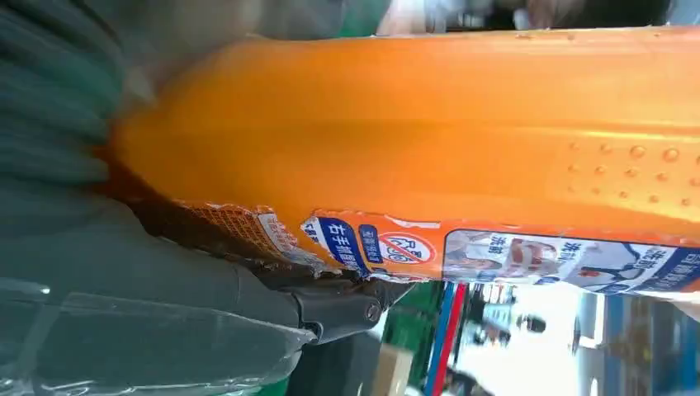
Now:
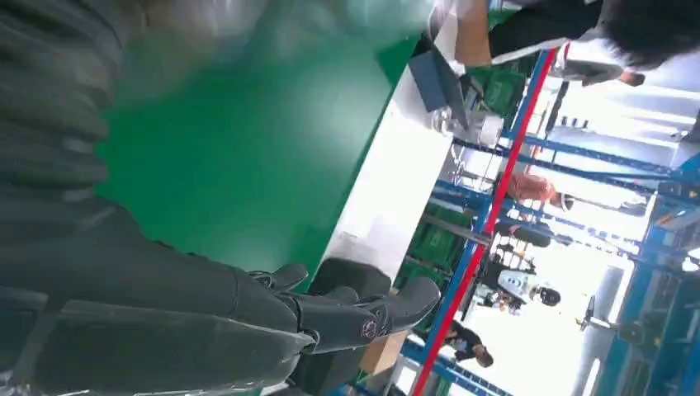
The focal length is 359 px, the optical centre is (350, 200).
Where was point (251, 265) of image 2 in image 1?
hidden
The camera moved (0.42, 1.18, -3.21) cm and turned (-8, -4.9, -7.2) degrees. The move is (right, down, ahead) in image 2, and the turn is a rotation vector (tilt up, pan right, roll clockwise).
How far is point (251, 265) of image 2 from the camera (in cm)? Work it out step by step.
Same point in image 1: hidden, so can't triangulate
Depth by eye ≈ 50.5 cm
